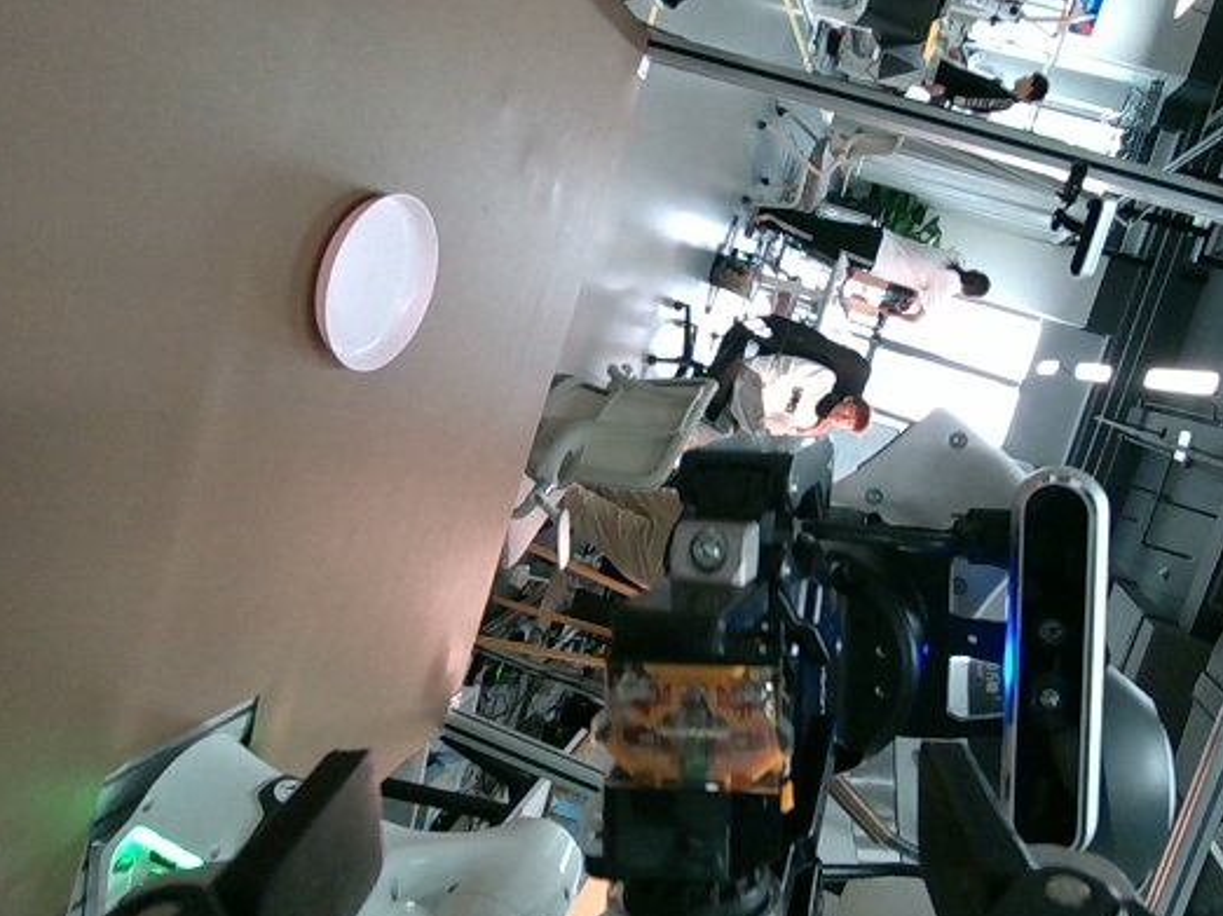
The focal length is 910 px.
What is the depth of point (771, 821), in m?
0.221
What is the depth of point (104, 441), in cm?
66.4
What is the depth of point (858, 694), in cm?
29.5
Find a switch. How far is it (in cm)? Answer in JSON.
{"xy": [699, 727], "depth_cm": 22.2}
